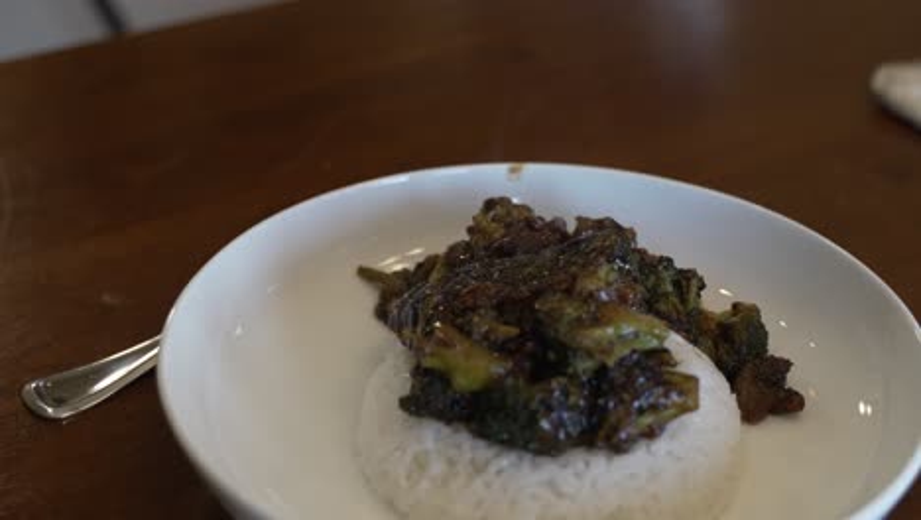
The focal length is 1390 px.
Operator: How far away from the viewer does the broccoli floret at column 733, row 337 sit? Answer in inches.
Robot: about 18.1 inches
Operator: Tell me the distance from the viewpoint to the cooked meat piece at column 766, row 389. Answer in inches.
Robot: about 17.7 inches
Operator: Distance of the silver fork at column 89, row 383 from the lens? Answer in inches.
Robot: about 18.4 inches
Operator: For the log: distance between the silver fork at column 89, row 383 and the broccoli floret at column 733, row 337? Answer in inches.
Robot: about 8.5 inches
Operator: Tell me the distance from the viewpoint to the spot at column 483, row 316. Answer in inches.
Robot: about 16.3 inches
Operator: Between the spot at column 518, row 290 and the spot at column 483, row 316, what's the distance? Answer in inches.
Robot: about 0.6 inches
